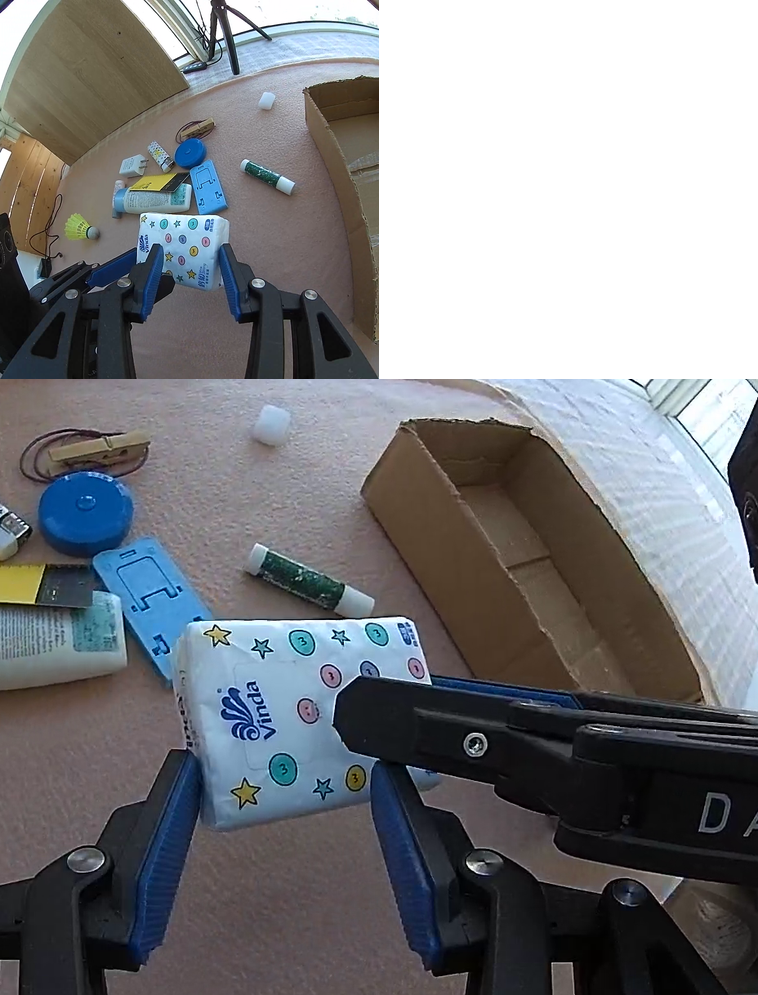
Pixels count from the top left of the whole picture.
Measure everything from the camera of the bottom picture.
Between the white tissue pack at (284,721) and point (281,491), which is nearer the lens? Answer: the white tissue pack at (284,721)
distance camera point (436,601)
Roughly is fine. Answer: 30 cm
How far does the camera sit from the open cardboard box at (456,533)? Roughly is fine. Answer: 27 cm
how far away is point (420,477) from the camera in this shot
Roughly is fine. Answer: 27 cm
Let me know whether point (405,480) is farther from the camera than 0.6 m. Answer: no
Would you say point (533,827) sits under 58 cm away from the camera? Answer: yes
